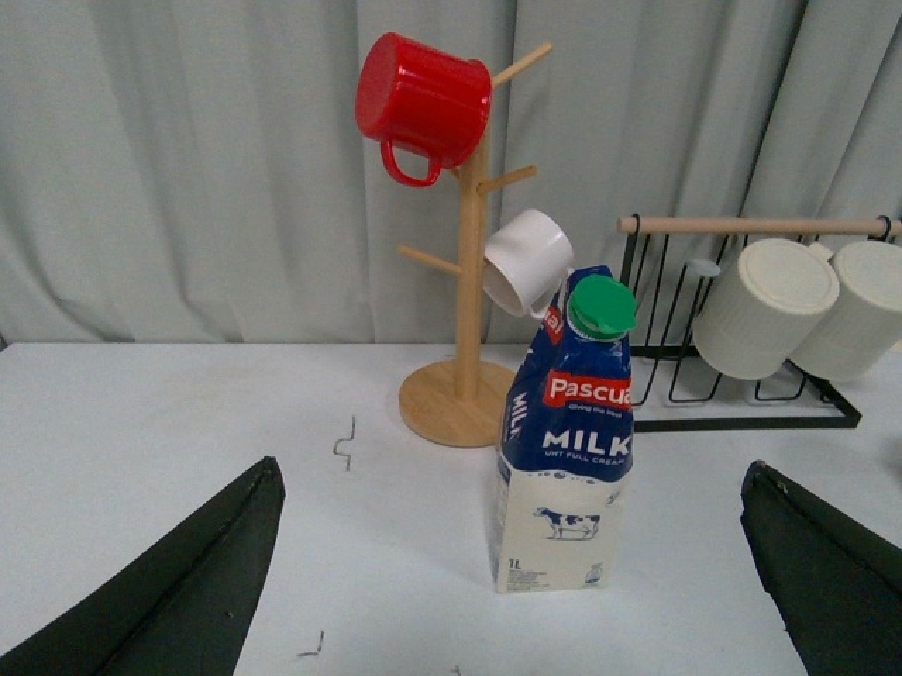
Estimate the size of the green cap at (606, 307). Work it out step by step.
True span: about 3.1 cm
Endpoints: (568, 307), (634, 307)
Apparent span = 634 - 568 = 66 px
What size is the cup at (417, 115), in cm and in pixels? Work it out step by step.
True span: about 8.5 cm
Endpoints: (396, 179), (439, 51)
Apparent span = sqrt((439 - 396)^2 + (179 - 51)^2) = 135 px
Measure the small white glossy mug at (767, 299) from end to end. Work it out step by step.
True span: about 12.4 cm
Endpoints: (711, 366), (815, 245)
Apparent span = sqrt((815 - 711)^2 + (366 - 245)^2) = 160 px
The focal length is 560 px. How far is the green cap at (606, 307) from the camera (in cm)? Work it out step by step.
Distance = focal length * true span / apparent span = 560 * 3.1 / 66 = 26.3 cm
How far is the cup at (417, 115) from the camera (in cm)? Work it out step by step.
Distance = focal length * true span / apparent span = 560 * 8.5 / 135 = 35.3 cm
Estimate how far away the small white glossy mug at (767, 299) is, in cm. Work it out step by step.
Distance = focal length * true span / apparent span = 560 * 12.4 / 160 = 43.4 cm
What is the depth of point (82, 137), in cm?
47.4
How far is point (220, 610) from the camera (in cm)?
7.9
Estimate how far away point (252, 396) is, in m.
0.548
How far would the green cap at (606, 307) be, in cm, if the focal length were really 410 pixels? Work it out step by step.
Distance = focal length * true span / apparent span = 410 * 3.1 / 66 = 19.3 cm
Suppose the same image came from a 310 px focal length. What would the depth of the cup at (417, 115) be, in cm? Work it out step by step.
Distance = focal length * true span / apparent span = 310 * 8.5 / 135 = 19.5 cm
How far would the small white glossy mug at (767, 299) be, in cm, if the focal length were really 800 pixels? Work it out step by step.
Distance = focal length * true span / apparent span = 800 * 12.4 / 160 = 62.0 cm
